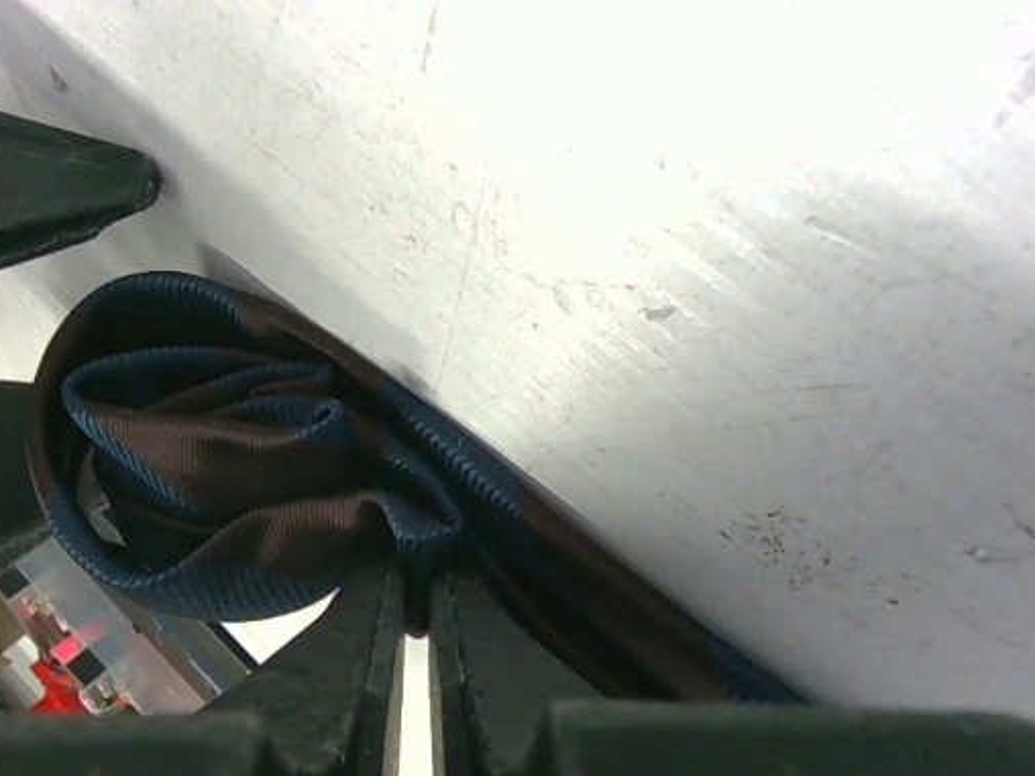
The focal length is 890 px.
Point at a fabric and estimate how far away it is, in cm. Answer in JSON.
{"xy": [282, 473], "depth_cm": 13.0}
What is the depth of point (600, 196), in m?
0.085
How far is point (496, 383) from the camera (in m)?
0.116
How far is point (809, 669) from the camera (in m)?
0.106
